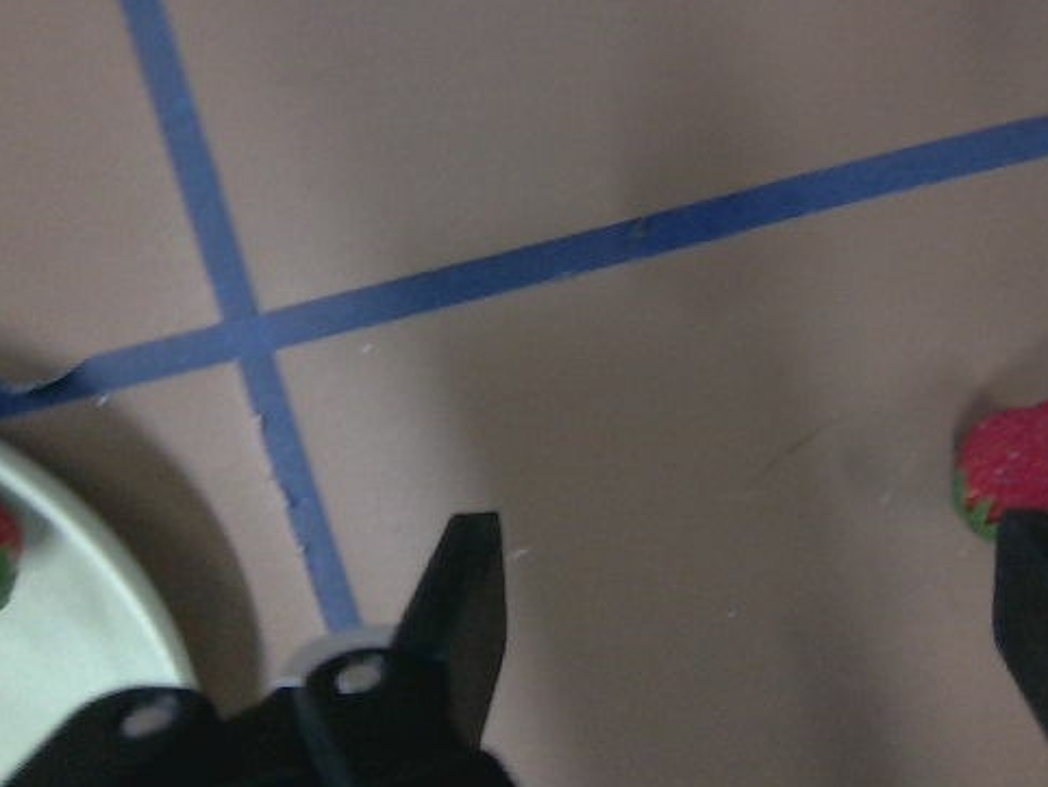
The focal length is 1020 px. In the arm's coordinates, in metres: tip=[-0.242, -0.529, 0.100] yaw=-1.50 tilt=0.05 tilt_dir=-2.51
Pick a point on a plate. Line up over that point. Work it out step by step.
Plate: pixel (85, 631)
Where the gripper would land: (721, 361)
Gap right in the picture: about -0.165 m
Gap up in the picture: about -0.067 m
Picture right, in the arm's axes = (cos(yaw), sin(yaw)) = (cos(-1.50), sin(-1.50)) = (0.071, -0.997)
Picture up, in the arm's axes = (-sin(yaw), cos(yaw)) = (0.997, 0.071)
Move = gap right * picture right + gap up * picture up = -0.165 * (0.071, -0.997) + (-0.067) * (0.997, 0.071) = (-0.079, 0.160) m
New position = tip + move = (-0.242, -0.529) + (-0.079, 0.160) = (-0.321, -0.369) m
Length of the move = sqrt((-0.079)^2 + 0.160^2) = 0.178 m
Lined up before moving (within 0.02 m)? 0.178 >= 0.02, so no
